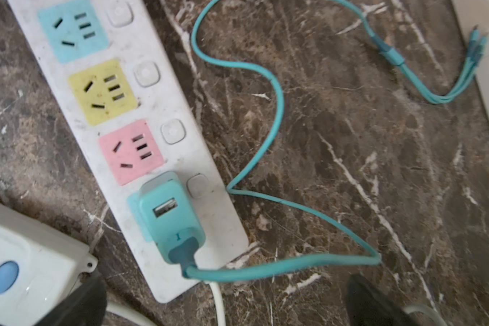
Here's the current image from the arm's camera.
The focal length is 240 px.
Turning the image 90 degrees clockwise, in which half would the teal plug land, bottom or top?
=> Top
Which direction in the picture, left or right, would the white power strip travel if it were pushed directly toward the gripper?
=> Right
